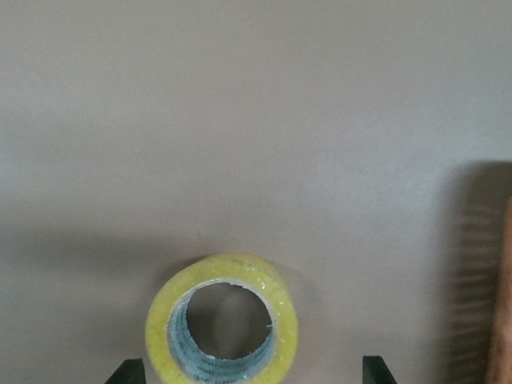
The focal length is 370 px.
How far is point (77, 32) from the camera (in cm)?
28.4
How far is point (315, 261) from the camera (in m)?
0.297
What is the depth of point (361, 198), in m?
0.295
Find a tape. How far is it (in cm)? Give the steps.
Position in the image: (210, 381)
Edge pixels: (150, 356), (293, 308)
Apparent span = √((293 − 150)² + (356 − 308)²) = 151 px
Physical span ≈ 10.4 cm
Distance from the camera = focal length × physical span ÷ apparent span = 370 × 10.4 ÷ 151 = 25.5 cm
